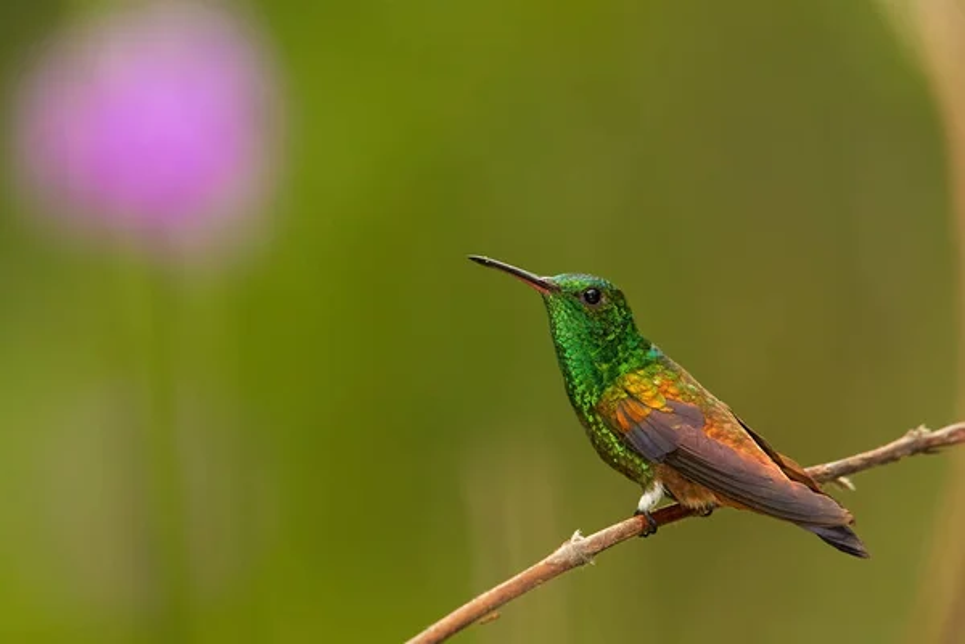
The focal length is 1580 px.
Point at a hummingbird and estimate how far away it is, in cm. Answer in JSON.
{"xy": [669, 419], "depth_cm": 29.6}
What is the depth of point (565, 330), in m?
0.300
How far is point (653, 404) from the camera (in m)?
0.299
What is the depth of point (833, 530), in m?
0.268
